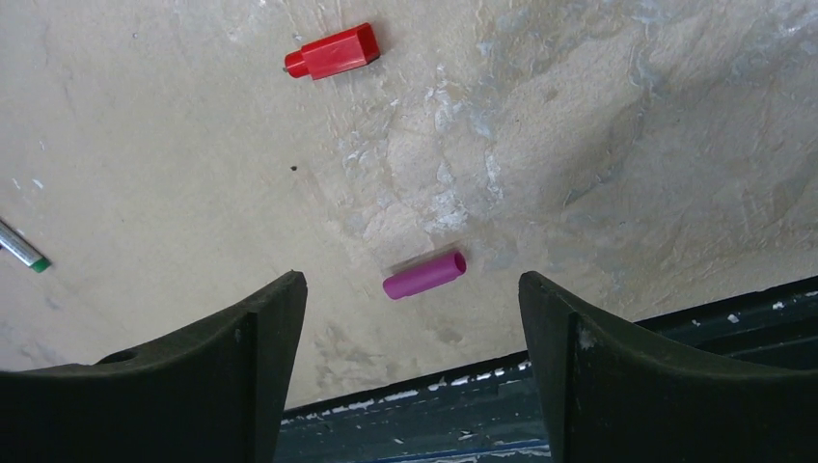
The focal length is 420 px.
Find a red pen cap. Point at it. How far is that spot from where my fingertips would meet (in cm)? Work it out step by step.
Where the fingertips would meet: pixel (412, 281), depth ≈ 15.0 cm
Red pen cap: pixel (334, 53), depth ≈ 14.2 cm
Ahead = object depth - fingertip depth = 14.2 - 15.0 = -0.8 cm
Right of the fingertips ≈ -2.7 cm
Down from the fingertips ≈ -7.8 cm
Distance = √(ahead² + right² + down²) = √((-0.8)² + (-2.7)² + (-7.8)²) = 8.3 cm
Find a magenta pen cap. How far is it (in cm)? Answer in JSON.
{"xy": [423, 275], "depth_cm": 19.4}
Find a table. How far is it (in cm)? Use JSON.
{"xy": [502, 405], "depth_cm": 24.2}
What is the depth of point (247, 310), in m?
0.104
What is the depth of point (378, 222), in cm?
19.5
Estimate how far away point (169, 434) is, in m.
0.069
